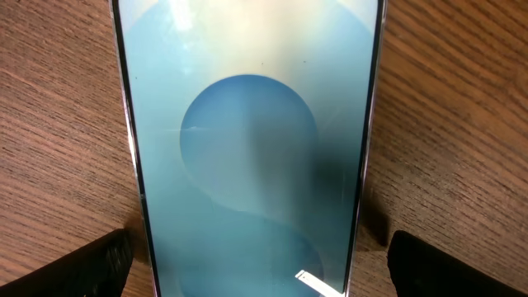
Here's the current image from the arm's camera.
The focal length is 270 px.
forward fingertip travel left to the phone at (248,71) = 10 millimeters.
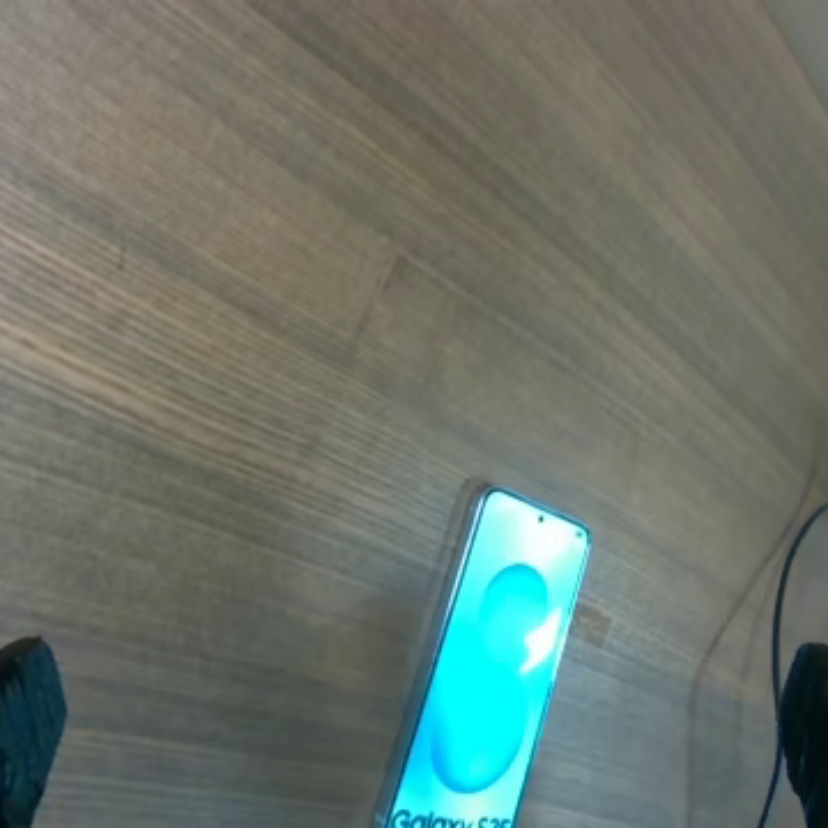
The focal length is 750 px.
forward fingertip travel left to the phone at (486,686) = 155 millimeters.
